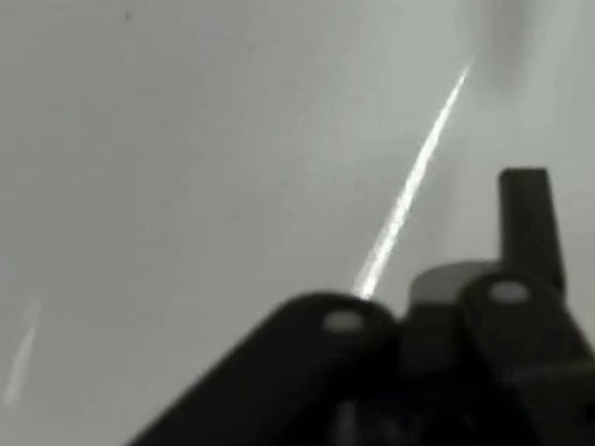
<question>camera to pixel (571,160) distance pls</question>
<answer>18.1 centimetres</answer>
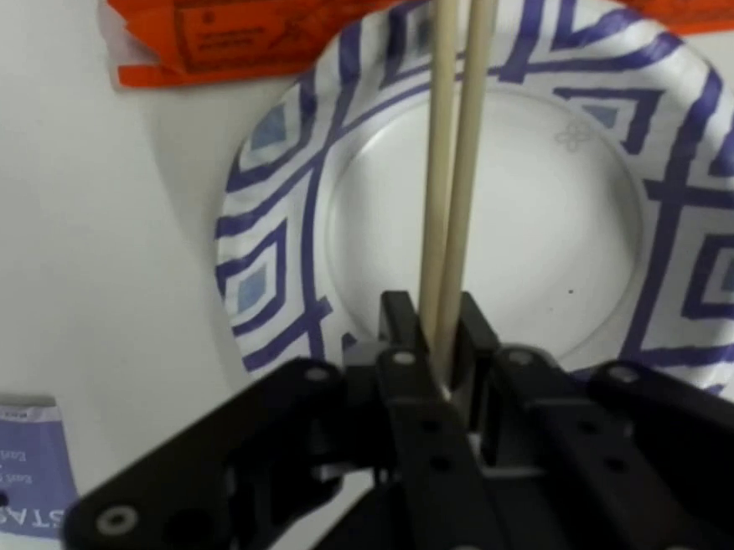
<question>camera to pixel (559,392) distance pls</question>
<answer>11.7 centimetres</answer>
